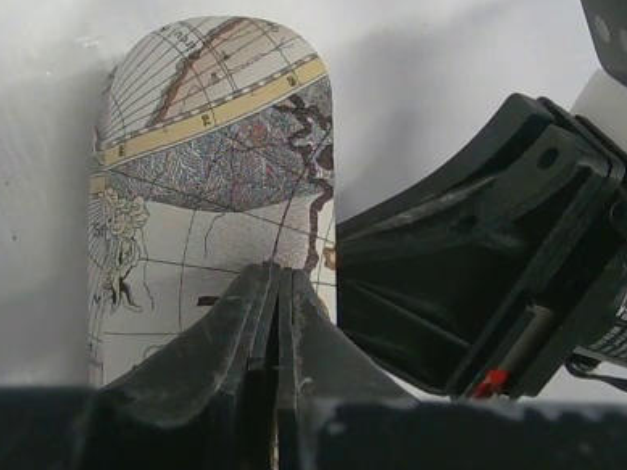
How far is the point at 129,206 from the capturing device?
0.165m

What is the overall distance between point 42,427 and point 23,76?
0.574 feet

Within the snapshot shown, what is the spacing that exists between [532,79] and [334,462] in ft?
1.311

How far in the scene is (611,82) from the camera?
0.219m

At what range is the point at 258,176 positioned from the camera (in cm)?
15.8

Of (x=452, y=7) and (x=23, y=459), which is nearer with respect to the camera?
(x=23, y=459)

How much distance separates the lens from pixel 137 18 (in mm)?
207

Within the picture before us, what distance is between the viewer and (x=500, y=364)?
217mm

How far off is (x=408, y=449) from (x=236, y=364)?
0.058 meters

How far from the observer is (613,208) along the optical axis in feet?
0.622

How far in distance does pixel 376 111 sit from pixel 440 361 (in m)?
0.121

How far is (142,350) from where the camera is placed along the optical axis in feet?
0.525

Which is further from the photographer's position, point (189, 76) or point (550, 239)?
point (550, 239)

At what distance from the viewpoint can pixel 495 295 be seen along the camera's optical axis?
21.3cm

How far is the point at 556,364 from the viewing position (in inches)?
8.37

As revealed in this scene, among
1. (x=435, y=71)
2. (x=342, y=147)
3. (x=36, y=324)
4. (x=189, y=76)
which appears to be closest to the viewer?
(x=189, y=76)

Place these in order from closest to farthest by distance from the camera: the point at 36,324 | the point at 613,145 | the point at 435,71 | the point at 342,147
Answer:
the point at 36,324 < the point at 613,145 < the point at 342,147 < the point at 435,71

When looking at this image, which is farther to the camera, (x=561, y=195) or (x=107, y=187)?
(x=561, y=195)

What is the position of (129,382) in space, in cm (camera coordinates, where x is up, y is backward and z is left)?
(-1.8, -7.9, 2.3)

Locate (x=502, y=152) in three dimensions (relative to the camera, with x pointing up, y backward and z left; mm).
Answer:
(28, -216, -64)

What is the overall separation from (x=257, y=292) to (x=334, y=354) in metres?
0.035

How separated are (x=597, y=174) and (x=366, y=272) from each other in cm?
7.9

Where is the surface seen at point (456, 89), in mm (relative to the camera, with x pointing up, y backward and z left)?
(78, -335, -76)
